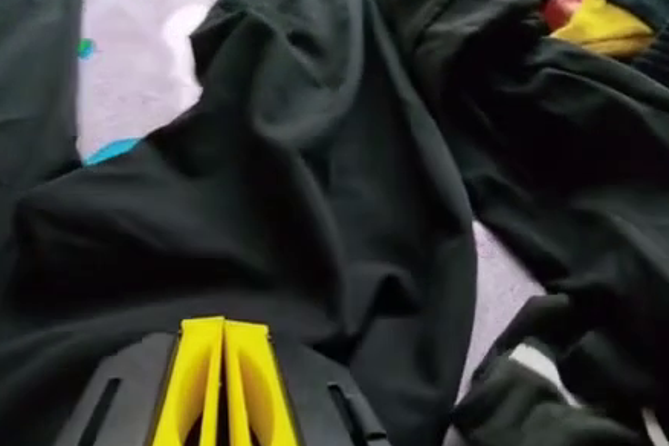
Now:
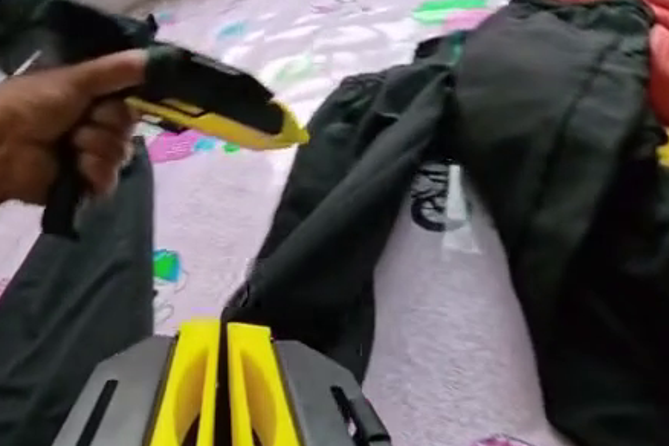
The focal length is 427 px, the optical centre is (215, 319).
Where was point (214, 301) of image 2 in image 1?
[126, 68]
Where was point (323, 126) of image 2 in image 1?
out of view
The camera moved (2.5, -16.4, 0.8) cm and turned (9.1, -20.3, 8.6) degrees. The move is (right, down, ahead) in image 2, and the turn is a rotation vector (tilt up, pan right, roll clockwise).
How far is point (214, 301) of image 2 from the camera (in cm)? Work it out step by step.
In image 1: (126, 68)
Lens distortion: too large to triangulate
Depth by eye ≈ 42.3 cm
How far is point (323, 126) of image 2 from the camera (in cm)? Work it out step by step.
In image 1: out of view, so can't triangulate
Depth by eye ≈ 45.7 cm
